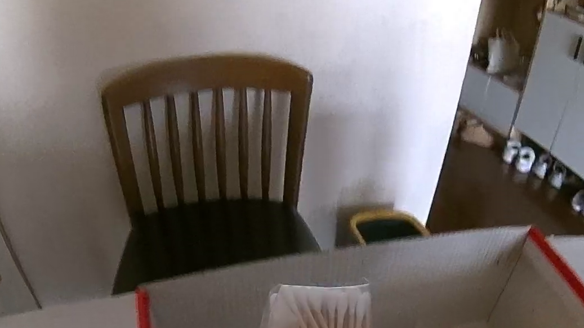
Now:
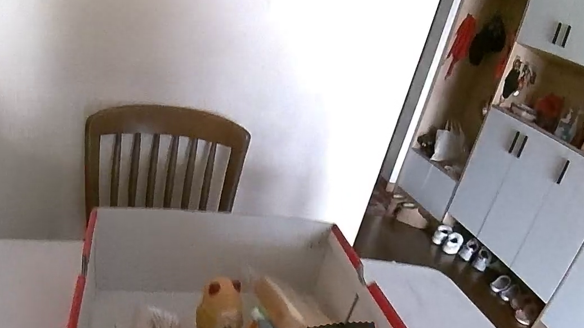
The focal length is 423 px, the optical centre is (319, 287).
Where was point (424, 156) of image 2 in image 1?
[479, 69]
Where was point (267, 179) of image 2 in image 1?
[337, 123]
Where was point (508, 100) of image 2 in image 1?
[561, 3]
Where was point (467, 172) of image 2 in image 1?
[530, 83]
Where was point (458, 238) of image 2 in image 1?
[529, 154]
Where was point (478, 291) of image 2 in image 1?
[558, 210]
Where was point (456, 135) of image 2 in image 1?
[509, 43]
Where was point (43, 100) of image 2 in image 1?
[44, 84]
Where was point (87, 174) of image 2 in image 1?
[118, 158]
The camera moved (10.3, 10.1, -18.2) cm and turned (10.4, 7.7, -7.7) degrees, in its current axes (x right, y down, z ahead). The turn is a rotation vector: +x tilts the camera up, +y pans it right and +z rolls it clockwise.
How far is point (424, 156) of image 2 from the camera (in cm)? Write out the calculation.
Same point in image 1: (479, 69)
Lens distortion: too large to triangulate
Depth by eye ≈ 288.8 cm
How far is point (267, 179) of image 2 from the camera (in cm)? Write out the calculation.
Same point in image 1: (337, 123)
Lens distortion: too large to triangulate
Depth by eye ≈ 126.3 cm
